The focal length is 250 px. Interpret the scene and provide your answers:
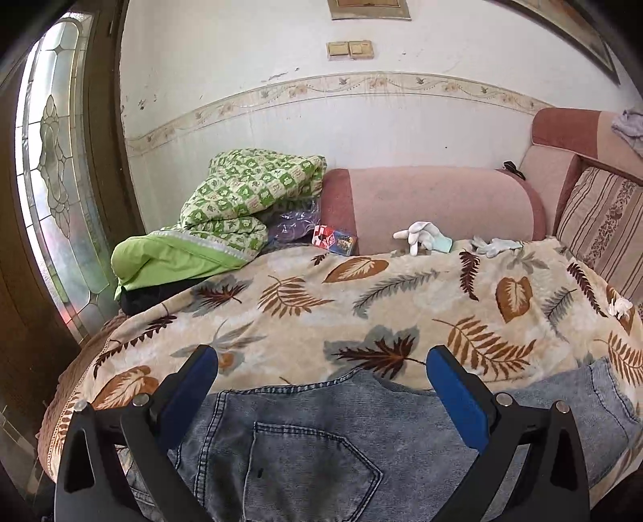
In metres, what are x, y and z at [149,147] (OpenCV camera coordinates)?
(-0.813, -0.612, 0.841)

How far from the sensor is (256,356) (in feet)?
1.162

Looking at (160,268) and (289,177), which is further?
(289,177)

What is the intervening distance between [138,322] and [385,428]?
0.507m

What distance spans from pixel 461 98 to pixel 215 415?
3.884 ft

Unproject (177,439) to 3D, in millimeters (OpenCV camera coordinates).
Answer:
(-49, 56, 60)

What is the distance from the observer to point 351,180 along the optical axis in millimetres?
701

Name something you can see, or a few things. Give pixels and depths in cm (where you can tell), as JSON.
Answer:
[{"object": "pink bolster", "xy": [434, 209], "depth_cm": 62.7}, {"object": "white scrap", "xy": [620, 307]}, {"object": "folded jeans", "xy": [322, 442], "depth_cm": 20.1}, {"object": "small red packet", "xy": [334, 240], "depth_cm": 67.0}, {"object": "leaf-print blanket", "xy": [422, 297], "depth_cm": 44.4}]

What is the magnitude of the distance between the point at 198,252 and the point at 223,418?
0.423 metres

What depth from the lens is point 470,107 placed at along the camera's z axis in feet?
2.235

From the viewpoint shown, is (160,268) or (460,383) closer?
(460,383)

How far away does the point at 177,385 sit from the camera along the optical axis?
73 millimetres

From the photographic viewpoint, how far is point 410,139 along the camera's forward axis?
2.584 feet

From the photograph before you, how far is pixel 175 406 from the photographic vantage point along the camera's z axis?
0.214ft

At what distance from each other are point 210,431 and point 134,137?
1.267 m

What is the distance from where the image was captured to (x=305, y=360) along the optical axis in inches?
13.51

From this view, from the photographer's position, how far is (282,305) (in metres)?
0.471

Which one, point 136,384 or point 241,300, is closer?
point 136,384
